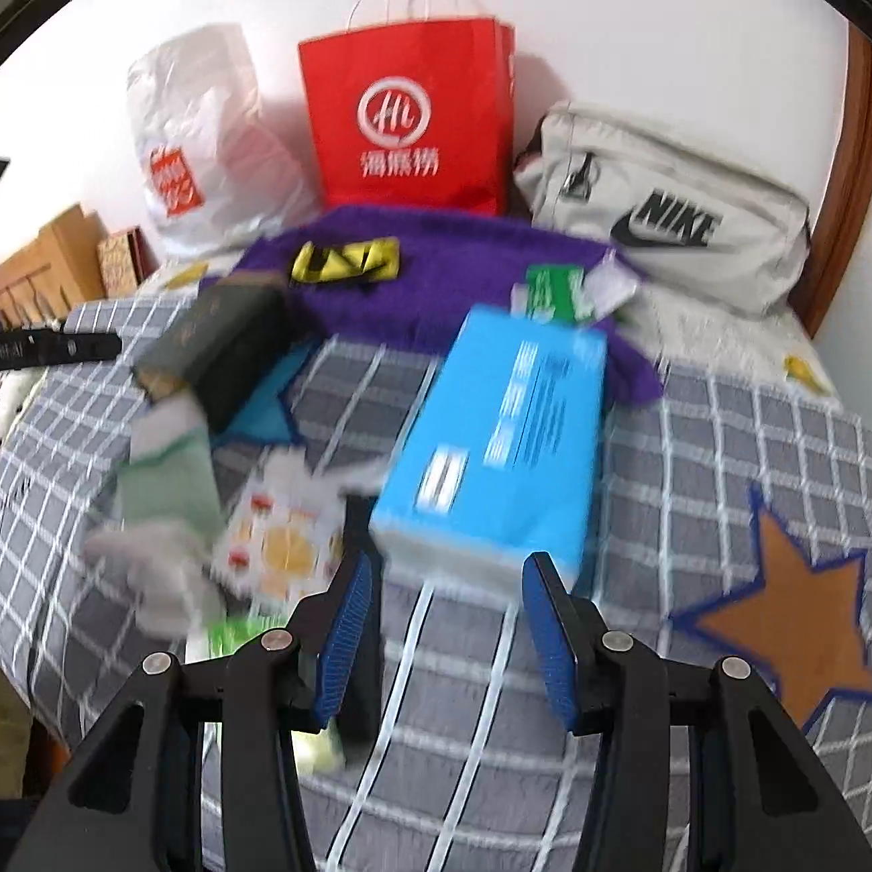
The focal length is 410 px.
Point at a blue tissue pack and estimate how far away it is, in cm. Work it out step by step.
Location: (492, 479)
Endpoints: (410, 432), (594, 473)
Apparent size = sqrt((594 - 410)**2 + (473 - 432)**2) = 189 px
Actual size ~ 8.5 cm
Depth = focal length * actual size / apparent size = 410 * 8.5 / 189 = 18.4 cm
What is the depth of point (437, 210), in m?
0.405
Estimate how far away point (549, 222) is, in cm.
39.0
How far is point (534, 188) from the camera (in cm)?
39.7
